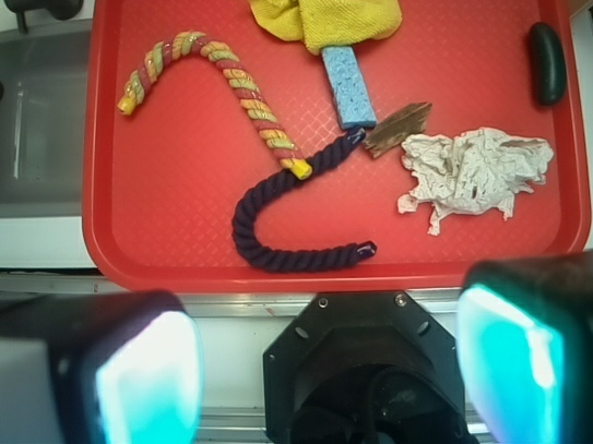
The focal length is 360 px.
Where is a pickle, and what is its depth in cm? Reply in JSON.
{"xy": [547, 64], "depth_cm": 28.4}
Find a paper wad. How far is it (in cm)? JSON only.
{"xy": [475, 174], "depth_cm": 26.1}
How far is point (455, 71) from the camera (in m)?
0.304
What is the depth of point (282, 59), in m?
0.300
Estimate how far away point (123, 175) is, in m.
0.286
